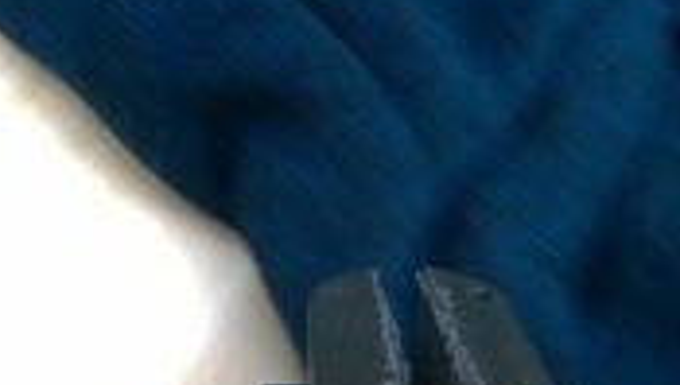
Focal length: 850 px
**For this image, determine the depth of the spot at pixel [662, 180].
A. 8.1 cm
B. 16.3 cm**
B

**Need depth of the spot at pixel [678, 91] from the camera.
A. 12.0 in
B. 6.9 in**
B

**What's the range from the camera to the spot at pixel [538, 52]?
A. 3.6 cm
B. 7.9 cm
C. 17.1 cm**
C

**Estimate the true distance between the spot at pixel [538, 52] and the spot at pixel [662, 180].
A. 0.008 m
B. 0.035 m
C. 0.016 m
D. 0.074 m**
B

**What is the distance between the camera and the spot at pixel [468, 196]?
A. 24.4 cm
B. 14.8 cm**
B

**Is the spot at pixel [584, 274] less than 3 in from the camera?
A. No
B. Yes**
A

